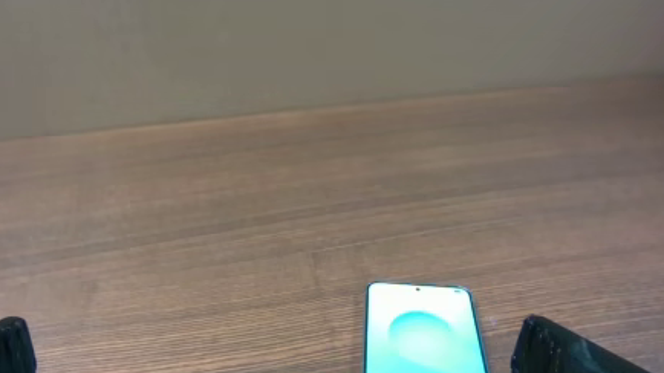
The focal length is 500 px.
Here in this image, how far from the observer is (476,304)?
352 millimetres

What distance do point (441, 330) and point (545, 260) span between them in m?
0.122

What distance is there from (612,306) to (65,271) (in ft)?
1.291

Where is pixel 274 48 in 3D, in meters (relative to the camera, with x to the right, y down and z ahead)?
(-0.071, -0.169, 0.595)

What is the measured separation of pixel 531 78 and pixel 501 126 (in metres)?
0.155

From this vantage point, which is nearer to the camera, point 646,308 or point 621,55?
point 646,308

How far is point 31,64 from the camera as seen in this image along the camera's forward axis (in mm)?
534

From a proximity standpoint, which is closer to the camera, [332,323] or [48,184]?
[332,323]

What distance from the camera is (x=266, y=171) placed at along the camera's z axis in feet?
1.647

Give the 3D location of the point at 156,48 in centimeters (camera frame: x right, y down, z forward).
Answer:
(-20.7, -16.3, 56.0)

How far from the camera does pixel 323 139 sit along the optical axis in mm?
563

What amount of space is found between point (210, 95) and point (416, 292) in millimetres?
382

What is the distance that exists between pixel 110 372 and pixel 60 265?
125 mm

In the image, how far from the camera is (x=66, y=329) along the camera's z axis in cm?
32.0

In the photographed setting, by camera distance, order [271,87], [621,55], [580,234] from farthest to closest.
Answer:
1. [621,55]
2. [271,87]
3. [580,234]

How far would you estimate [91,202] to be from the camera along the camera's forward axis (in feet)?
1.483

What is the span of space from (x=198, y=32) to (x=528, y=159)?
0.388 m

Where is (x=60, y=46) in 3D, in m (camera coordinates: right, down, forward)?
(-0.312, -0.161, 0.532)

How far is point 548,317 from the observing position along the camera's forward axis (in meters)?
0.343

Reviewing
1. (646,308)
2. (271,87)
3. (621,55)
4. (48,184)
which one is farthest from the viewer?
(621,55)

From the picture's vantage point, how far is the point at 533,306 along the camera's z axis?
351 millimetres

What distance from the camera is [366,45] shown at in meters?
0.621
